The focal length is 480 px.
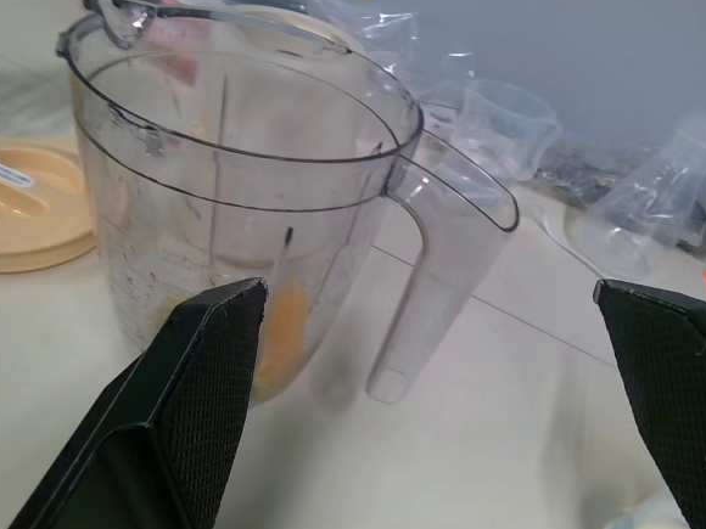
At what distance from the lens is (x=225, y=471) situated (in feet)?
0.254

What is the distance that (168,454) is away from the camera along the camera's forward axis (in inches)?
2.35

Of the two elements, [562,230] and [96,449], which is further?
[562,230]

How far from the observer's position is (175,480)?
6.1 centimetres

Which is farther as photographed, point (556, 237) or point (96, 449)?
point (556, 237)

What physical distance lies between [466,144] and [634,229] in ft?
0.621

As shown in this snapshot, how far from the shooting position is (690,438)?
2.78 inches

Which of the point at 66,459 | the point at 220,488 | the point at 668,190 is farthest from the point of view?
the point at 668,190

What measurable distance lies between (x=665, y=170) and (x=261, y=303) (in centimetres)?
47.2

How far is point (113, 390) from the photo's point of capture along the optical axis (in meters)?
0.061

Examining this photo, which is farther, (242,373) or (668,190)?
(668,190)

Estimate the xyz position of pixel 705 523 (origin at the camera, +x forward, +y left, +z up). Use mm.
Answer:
(68, -51, -37)

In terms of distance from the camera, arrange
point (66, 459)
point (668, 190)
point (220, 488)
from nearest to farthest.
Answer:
point (66, 459)
point (220, 488)
point (668, 190)

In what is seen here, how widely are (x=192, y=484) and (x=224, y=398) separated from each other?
0.048 feet

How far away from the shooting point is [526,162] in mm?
510

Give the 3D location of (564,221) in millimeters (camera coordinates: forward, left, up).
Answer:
(522, -232, 47)

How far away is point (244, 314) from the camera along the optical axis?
0.292 feet

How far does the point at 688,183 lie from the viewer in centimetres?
43.4

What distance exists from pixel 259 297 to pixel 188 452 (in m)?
0.040

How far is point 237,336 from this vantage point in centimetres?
8.5

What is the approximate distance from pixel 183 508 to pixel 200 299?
3.3cm

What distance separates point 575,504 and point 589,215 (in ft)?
0.987

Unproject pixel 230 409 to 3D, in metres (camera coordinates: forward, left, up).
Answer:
(0.080, 0.020, -0.024)
